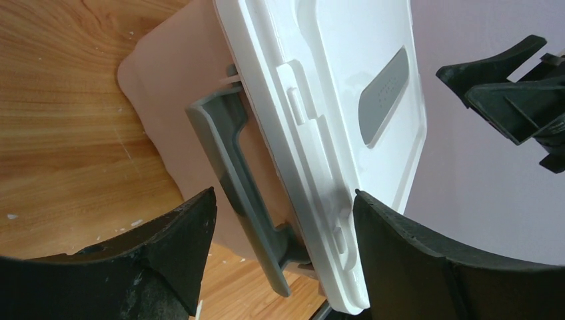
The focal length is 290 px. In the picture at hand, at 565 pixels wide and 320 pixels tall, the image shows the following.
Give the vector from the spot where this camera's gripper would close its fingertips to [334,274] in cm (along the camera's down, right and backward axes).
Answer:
(4.2, 2.6, -0.3)

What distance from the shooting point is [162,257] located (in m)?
0.083

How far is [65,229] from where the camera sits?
0.579 feet

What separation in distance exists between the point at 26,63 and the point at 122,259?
171 millimetres

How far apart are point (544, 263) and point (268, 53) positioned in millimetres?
761

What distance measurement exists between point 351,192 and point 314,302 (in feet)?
1.081

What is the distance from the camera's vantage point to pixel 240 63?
0.112 m

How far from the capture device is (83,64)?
0.188 meters

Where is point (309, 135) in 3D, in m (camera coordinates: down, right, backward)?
(-0.012, 0.009, -0.126)

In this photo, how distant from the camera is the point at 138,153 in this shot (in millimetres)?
216

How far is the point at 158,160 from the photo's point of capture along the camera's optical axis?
0.229m

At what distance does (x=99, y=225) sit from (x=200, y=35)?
5.72 inches

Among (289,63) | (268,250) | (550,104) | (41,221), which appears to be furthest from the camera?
(550,104)

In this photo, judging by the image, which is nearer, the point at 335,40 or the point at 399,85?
the point at 335,40

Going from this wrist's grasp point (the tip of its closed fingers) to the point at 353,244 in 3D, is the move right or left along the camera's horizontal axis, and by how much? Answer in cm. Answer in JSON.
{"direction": "right", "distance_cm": 3.7}

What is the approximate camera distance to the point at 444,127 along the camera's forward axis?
0.650 m

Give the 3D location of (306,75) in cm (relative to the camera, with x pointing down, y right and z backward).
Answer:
(-3.6, 0.8, -12.0)

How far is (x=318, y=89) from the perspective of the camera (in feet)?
0.423

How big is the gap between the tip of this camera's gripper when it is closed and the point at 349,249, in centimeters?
4.6

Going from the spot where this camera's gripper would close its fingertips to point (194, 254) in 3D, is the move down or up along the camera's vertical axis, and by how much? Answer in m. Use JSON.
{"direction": "down", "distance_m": 0.018}

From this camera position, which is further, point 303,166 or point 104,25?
point 104,25

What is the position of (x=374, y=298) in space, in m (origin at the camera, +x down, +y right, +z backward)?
(0.053, 0.034, -0.112)

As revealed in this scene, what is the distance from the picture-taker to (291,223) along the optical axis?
0.485ft

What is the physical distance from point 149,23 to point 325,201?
0.202 m

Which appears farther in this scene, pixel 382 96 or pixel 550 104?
pixel 550 104

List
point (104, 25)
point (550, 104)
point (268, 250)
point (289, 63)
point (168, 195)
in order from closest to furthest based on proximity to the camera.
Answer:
point (289, 63)
point (268, 250)
point (104, 25)
point (168, 195)
point (550, 104)

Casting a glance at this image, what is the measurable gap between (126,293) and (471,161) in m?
0.720
